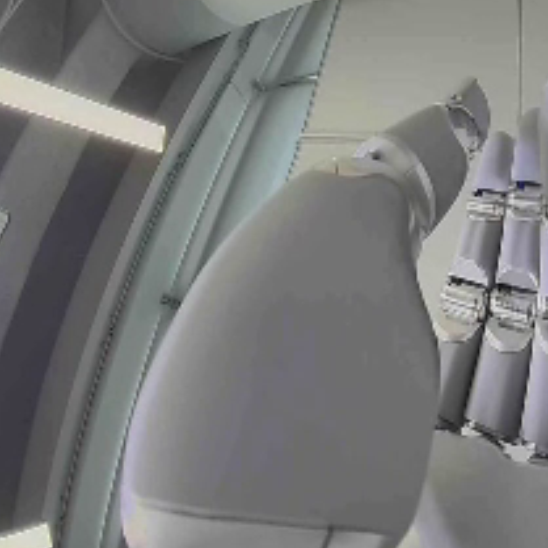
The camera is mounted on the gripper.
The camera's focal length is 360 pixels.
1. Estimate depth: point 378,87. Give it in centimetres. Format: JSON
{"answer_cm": 145.8}
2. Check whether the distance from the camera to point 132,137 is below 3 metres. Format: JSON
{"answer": true}
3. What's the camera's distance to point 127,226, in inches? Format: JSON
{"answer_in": 66.0}
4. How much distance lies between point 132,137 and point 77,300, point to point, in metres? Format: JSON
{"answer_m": 0.755}
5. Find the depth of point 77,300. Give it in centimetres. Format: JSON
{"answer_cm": 172.5}
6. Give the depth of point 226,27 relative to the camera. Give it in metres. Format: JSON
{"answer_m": 1.747}
